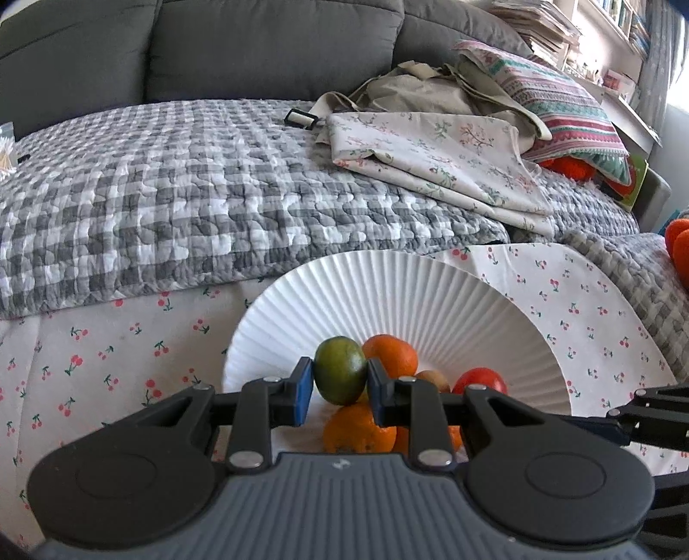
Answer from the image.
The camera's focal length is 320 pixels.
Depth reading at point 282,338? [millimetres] 184 millimeters.
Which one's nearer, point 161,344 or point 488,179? Point 161,344.
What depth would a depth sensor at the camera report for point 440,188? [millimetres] 321 millimeters.
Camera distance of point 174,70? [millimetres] 493 millimeters.
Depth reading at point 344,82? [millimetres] 594 millimeters.
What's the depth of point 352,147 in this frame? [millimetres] 314 millimeters.
